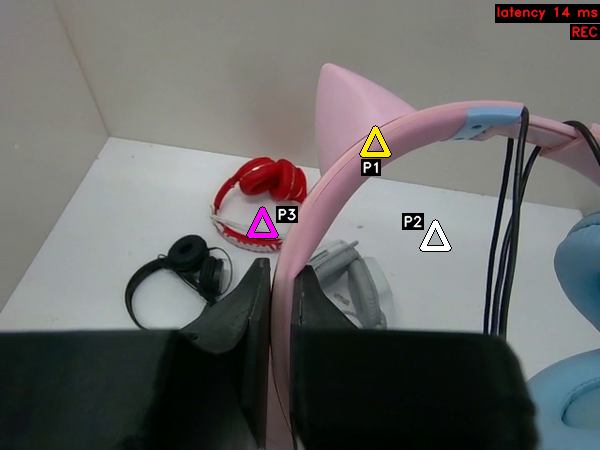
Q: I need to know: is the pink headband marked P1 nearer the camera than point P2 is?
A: Yes
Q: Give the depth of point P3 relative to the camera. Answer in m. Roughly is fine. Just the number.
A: 0.73
